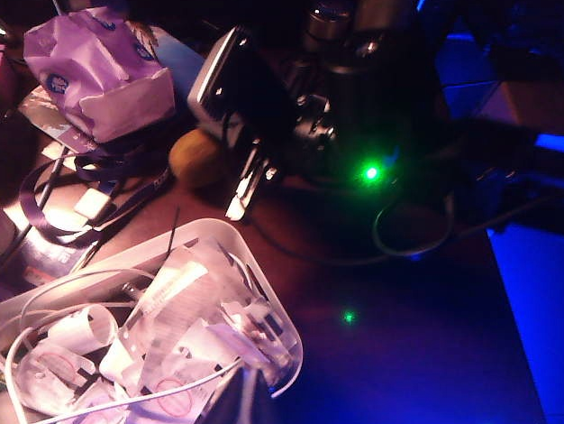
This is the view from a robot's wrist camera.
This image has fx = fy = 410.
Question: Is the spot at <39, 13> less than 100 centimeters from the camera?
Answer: Yes.

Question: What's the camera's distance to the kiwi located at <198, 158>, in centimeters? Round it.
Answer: 42 centimeters.

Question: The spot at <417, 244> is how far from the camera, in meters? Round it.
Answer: 0.46 meters.

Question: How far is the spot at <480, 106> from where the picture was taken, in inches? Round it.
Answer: 24 inches.

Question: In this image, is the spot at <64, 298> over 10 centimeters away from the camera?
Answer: Yes.

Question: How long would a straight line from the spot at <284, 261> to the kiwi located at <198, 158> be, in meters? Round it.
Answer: 0.14 meters.

